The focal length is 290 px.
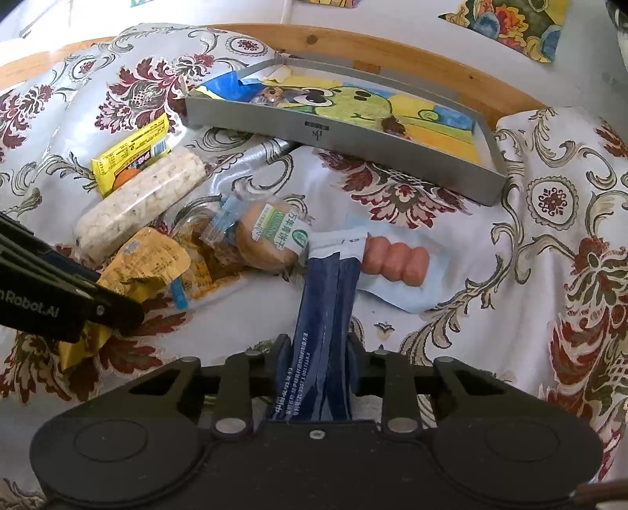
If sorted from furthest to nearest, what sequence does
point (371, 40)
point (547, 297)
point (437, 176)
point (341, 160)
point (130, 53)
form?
point (371, 40)
point (130, 53)
point (341, 160)
point (437, 176)
point (547, 297)

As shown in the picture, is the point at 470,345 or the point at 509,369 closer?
the point at 509,369

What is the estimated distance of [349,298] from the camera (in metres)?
0.150

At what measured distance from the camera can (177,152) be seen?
0.742 feet

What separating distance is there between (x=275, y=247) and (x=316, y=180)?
0.086 metres

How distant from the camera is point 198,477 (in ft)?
0.129

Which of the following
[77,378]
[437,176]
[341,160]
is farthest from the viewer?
[341,160]

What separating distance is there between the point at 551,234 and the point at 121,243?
0.374 m

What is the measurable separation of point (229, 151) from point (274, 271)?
0.561ft

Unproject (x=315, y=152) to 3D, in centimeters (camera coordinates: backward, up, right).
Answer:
(-26.4, 11.2, -0.2)

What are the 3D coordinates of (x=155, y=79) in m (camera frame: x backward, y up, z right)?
(-0.300, 0.269, -0.227)

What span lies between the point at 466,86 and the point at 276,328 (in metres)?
0.480

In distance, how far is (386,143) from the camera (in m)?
0.235

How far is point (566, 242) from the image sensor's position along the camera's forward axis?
0.187 metres

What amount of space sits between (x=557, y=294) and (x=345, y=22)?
0.572 metres

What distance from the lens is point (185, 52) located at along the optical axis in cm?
31.9

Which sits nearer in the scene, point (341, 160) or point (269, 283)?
point (269, 283)

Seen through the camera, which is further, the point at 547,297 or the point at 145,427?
the point at 547,297

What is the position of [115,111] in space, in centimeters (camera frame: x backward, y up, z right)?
(-26.5, 20.2, -25.6)

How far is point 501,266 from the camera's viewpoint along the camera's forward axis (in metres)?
0.203

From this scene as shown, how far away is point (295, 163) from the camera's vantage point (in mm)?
253

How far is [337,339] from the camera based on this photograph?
0.432 ft

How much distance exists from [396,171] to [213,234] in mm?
170
